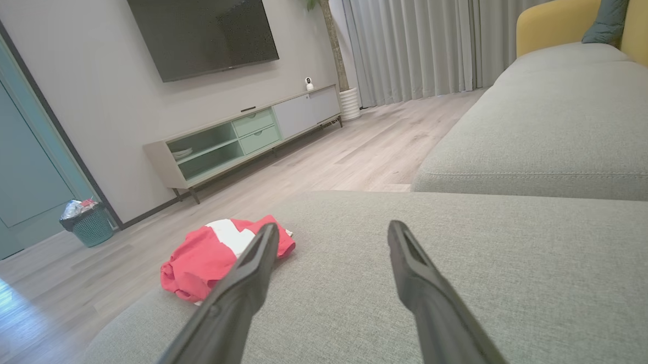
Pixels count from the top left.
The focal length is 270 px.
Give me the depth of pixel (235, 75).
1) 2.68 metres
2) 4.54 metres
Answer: 1) 2.68 metres
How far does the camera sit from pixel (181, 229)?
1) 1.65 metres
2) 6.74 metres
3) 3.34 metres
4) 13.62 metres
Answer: 1) 1.65 metres
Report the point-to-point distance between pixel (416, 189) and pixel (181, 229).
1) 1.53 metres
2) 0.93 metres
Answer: 1) 1.53 metres
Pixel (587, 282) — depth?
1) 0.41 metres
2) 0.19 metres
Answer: 2) 0.19 metres
